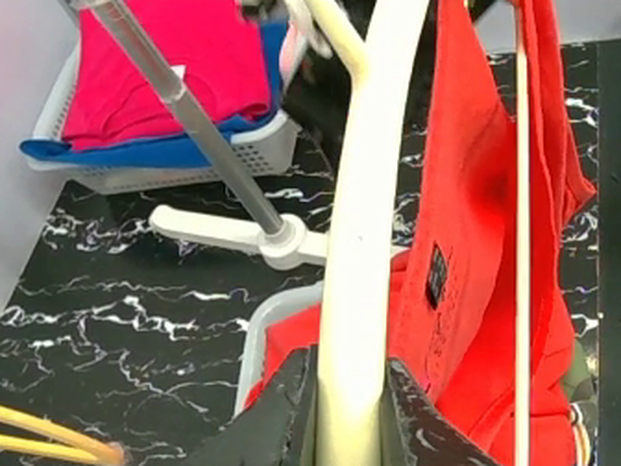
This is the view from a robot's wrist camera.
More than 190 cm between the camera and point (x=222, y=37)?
Nope.

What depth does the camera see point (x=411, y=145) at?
84.7 cm.

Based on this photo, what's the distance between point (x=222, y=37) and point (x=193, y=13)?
5.9 cm.

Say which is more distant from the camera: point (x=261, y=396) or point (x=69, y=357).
Point (x=69, y=357).

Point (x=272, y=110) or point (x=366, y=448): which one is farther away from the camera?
Point (x=272, y=110).

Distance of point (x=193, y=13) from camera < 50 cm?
Nope.

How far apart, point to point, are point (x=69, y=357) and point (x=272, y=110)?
36.6 cm.

